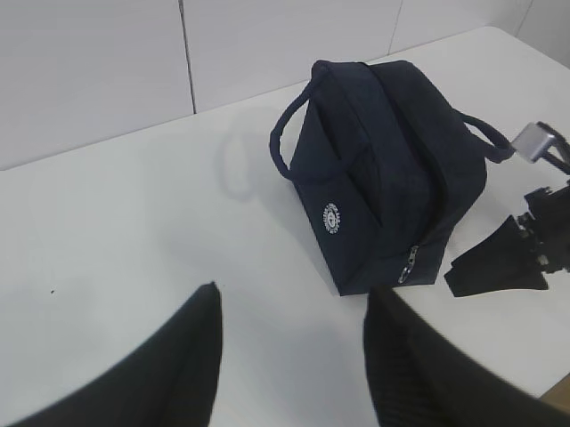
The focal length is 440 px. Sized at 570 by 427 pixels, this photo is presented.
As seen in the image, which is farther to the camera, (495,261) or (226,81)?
(226,81)

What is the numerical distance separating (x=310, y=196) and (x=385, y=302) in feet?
1.405

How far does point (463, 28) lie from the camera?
3.017 ft

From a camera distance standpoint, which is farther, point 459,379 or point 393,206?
point 393,206

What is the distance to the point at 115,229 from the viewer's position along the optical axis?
0.542m

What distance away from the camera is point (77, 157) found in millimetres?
621

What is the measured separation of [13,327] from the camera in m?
0.453

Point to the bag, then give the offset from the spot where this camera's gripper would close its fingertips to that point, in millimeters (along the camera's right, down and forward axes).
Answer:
(375, 151), offset (77, -78, 270)

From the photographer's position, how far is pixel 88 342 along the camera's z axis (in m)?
0.448

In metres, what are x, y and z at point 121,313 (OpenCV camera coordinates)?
(-0.174, 0.122, 0.470)

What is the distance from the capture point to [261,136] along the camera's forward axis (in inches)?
26.60

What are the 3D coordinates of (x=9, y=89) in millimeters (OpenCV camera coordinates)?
(-326, -130, 522)

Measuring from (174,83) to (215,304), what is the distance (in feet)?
1.914

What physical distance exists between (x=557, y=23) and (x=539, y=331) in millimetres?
912

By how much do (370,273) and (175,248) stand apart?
23.3 cm

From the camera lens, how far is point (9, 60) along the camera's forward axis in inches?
19.71

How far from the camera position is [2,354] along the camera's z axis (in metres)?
0.434
